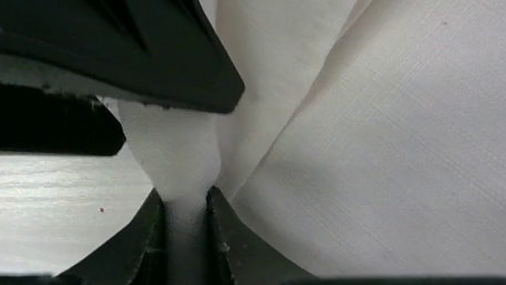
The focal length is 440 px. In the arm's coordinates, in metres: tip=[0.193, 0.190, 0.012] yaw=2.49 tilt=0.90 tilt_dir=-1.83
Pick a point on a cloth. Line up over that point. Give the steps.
Cloth: pixel (379, 3)
Spot straight below the gripper: (186, 205)
Error right in the picture ≈ 0.060 m
Error up in the picture ≈ 0.062 m
Picture right, in the arm's axes = (cos(yaw), sin(yaw)) = (cos(2.49), sin(2.49)) = (-0.795, 0.606)
Picture up, in the arm's axes = (-sin(yaw), cos(yaw)) = (-0.606, -0.795)
Move = error right × picture right + error up × picture up = 0.060 × (-0.795, 0.606) + 0.062 × (-0.606, -0.795) = (-0.085, -0.013) m
New position = tip + move = (0.193, 0.190) + (-0.085, -0.013) = (0.108, 0.177) m
Distance to move = √((-0.085)² + (-0.013)²) = 0.086 m
Lined up before the move (within 0.02 m)? 0.086 ≥ 0.02, so no
